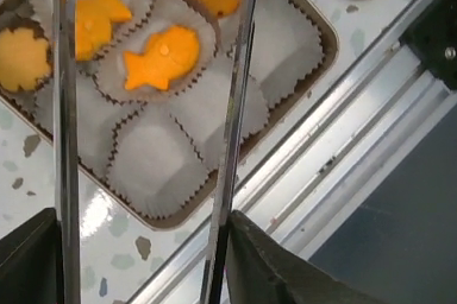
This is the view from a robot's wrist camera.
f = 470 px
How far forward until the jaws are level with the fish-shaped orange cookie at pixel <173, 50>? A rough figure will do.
~19 cm

